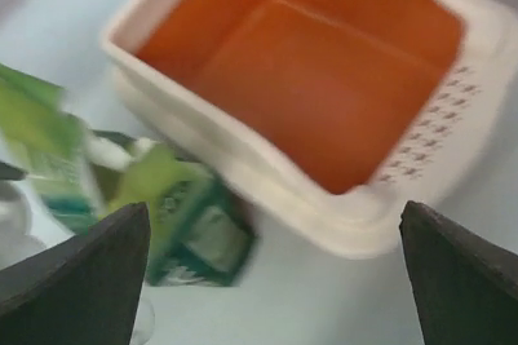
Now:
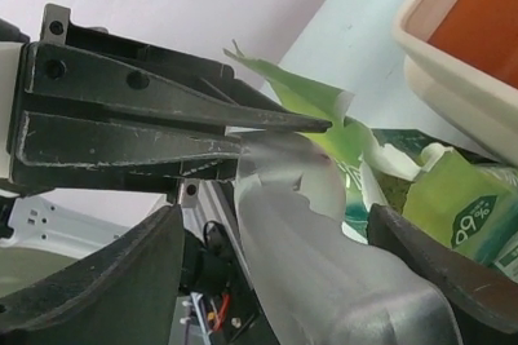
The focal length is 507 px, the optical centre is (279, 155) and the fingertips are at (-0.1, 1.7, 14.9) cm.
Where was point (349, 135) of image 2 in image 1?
[67, 128]
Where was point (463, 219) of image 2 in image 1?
[166, 200]
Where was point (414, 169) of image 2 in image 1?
[126, 160]
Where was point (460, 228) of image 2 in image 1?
[164, 207]
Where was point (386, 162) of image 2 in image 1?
[100, 154]
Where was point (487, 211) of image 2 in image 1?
[184, 194]
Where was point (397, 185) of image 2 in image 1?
[109, 175]
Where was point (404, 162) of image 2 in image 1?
[118, 153]
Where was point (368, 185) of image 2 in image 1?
[84, 175]
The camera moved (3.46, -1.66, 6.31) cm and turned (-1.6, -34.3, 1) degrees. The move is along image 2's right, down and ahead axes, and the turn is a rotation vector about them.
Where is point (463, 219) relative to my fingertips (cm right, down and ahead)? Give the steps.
Same point in image 1: (166, 200)
Lens distortion: small
Corrected for the turn = (166, 200) rotated by (1.6, 34.3, -1) degrees = (482, 186)
Shift in y = 186 - 219 = -33 px
Pixels from centre = 186 - 155 = 31 px
Depth = (focal length * move down - pixels from centre * move ahead) / shift = (507 * (-1.66) - 31 * 6.31) / (-33) = (-841.62 - 195.61) / (-33) = -1037.23 / (-33) = 31.4 cm
Right of the camera = (x - centre x) * depth / focal length = (463 - 279) * 31.4 / 507 = 11.4 cm
Down from the camera = (y - centre y) * depth / focal length = (219 - 155) * 31.4 / 507 = 4.0 cm
Offset = (right, down, depth) - fingertips = (11.4, 4.0, 31.4) - (-0.1, 1.7, 14.9) = (11.5, 2.3, 16.5) cm
Between the fingers? no
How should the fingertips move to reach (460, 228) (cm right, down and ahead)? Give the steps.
Same point in image 1: (164, 207)
Lens distortion: small
Corrected for the turn = (164, 207) rotated by (1.6, 34.3, -1) degrees = (480, 194)
Shift in y = 194 - 228 = -34 px
Pixels from centre = 194 - 155 = 39 px
Depth = (focal length * move down - pixels from centre * move ahead) / shift = (507 * (-1.66) - 39 * 6.31) / (-34) = (-841.62 - 246.09) / (-34) = -1087.71 / (-34) = 32.0 cm
Right of the camera = (x - centre x) * depth / focal length = (460 - 279) * 32.0 / 507 = 11.4 cm
Down from the camera = (y - centre y) * depth / focal length = (228 - 155) * 32.0 / 507 = 4.6 cm
Offset = (right, down, depth) - fingertips = (11.4, 4.6, 32.0) - (-0.1, 1.7, 14.9) = (11.5, 2.9, 17.1) cm
Between the fingers? no
